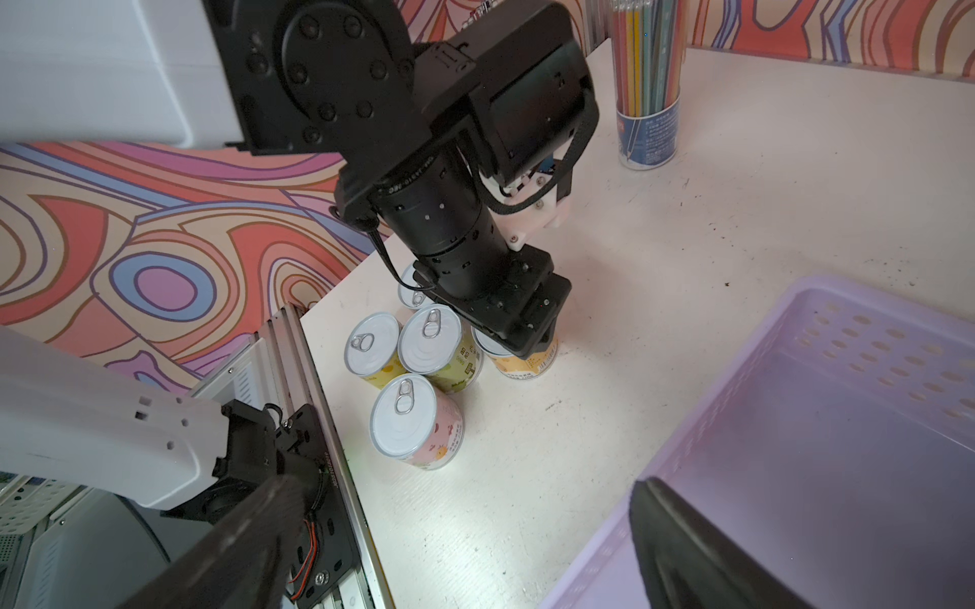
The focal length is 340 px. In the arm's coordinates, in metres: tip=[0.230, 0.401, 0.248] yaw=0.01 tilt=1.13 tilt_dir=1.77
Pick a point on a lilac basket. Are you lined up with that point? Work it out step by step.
Lilac basket: pixel (845, 421)
Spot straight below the gripper: (580, 546)
Offset right in the picture ≈ 0.200 m
Offset up in the picture ≈ 0.070 m
Picture right, in the arm's axes = (cos(yaw), sin(yaw)) = (cos(0.01), sin(0.01)) = (1.000, 0.010)
Picture up, in the arm's axes = (-sin(yaw), cos(yaw)) = (-0.010, 1.000)
Move = offset right · picture right + offset up · picture up = 0.200 · (1.000, 0.010) + 0.070 · (-0.010, 1.000) = (0.199, 0.072) m
Goal = tip + move = (0.230, 0.401) + (0.199, 0.072) = (0.429, 0.473) m
Distance to move = √(0.199² + 0.072²) = 0.212 m
Lined up (within 0.02 m)? 0.212 ≥ 0.02, so no
